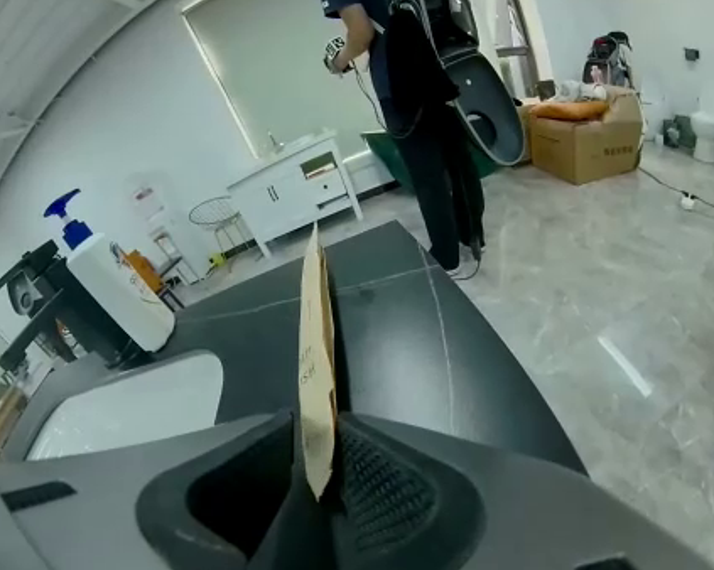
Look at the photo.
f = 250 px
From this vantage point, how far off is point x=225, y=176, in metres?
2.29
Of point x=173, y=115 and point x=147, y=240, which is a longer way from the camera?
point x=147, y=240
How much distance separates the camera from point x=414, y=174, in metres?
1.08
